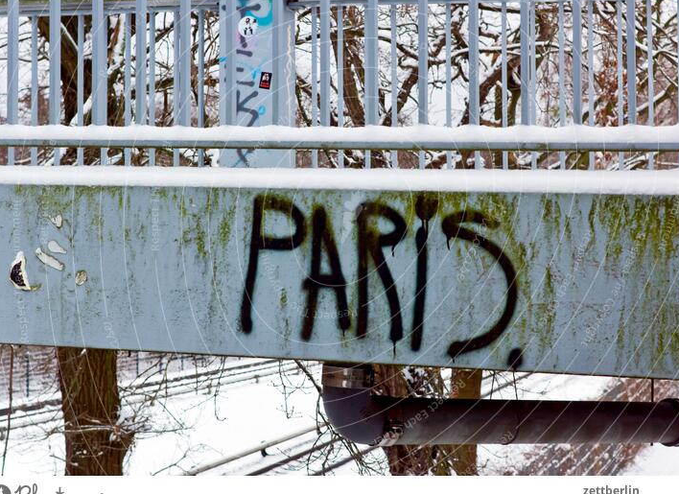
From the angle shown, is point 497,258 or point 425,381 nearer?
point 497,258

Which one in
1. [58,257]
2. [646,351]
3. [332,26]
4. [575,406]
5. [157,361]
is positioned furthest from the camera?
[157,361]

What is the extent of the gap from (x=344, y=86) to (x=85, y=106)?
8.68 feet

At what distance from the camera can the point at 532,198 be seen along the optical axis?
96.7 inches

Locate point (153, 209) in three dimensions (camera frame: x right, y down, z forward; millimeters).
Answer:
(-692, -140, 2743)

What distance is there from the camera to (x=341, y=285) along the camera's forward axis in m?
2.62

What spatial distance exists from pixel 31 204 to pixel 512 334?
1893 mm

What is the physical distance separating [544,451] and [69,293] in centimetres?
975

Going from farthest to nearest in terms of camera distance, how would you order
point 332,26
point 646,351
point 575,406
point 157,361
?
point 157,361
point 332,26
point 575,406
point 646,351

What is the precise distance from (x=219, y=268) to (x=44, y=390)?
24.3 feet

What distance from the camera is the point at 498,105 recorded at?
26.0ft

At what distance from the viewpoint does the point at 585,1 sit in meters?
5.62

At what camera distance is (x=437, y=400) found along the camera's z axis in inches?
145

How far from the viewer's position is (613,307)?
2.43 m

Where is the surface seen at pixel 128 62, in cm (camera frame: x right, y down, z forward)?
(-109, -96, 382)

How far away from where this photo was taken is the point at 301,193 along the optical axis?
2.64m

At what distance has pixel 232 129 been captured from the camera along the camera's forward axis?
2.66 metres

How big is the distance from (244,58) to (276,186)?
2440 mm

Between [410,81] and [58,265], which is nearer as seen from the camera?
[58,265]

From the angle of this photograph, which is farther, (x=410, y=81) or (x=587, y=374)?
(x=410, y=81)

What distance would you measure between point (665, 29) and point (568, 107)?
176 cm

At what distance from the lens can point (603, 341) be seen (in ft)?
7.99

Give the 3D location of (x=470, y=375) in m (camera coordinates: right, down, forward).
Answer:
(1.40, 1.38, 7.84)
